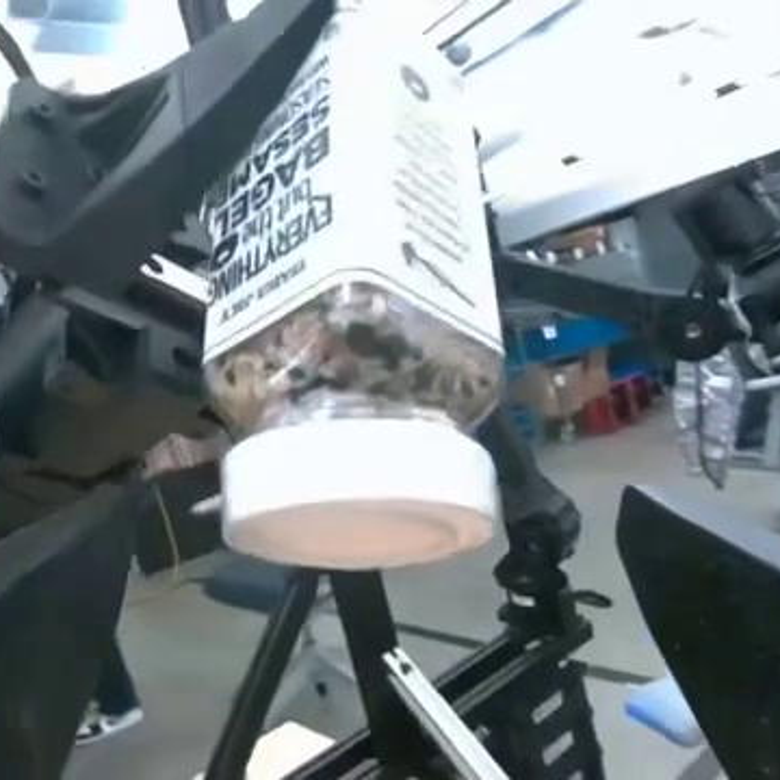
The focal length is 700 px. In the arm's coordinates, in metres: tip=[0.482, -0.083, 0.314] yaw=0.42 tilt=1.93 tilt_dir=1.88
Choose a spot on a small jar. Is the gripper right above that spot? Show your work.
Small jar: at (354, 321)
Going straight down, the gripper lands at: (387, 519)
Offset right in the picture ≈ 0.004 m
Offset up in the picture ≈ 0.004 m
Picture right, in the arm's axes = (cos(yaw), sin(yaw)) = (cos(0.42), sin(0.42)) = (0.913, 0.408)
Picture up, in the arm's axes = (-sin(yaw), cos(yaw)) = (-0.408, 0.913)
Move = offset right × picture right + offset up × picture up = 0.004 × (0.913, 0.408) + 0.004 × (-0.408, 0.913) = (0.002, 0.005) m
Goal = tip + move = (0.482, -0.083) + (0.002, 0.005) = (0.484, -0.078) m
Distance to move = √(0.002² + 0.005²) = 0.005 m
Lined up (within 0.02 m)? 0.005 < 0.02, so yes
